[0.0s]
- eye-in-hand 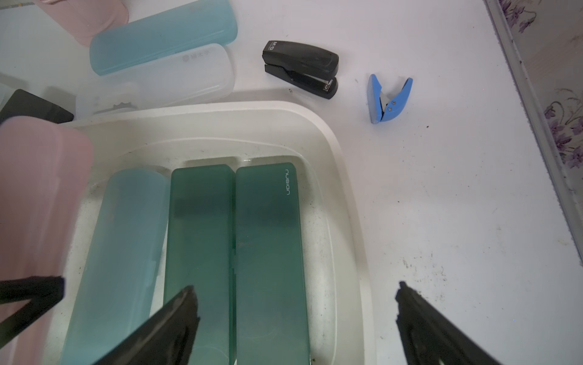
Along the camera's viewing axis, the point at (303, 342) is 19 centimeters out.
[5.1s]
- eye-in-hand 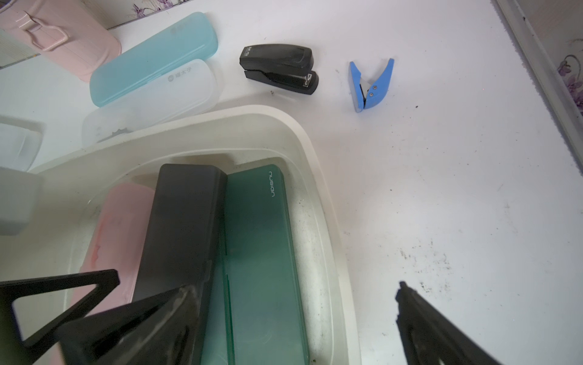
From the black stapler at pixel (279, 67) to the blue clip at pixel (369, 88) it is 11 centimeters.
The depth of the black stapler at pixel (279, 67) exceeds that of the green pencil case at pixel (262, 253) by 4 centimeters.
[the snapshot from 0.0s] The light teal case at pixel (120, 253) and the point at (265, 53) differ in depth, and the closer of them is the light teal case at pixel (120, 253).
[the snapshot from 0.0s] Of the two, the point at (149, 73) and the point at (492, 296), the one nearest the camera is the point at (492, 296).
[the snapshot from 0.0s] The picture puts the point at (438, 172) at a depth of 25 centimeters.
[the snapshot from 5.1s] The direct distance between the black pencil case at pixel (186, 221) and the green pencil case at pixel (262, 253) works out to 8 centimeters.
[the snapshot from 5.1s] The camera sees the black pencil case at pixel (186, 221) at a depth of 21 centimeters.
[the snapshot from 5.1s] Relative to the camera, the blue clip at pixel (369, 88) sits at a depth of 24 centimeters.
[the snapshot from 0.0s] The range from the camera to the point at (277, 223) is 22 centimeters.
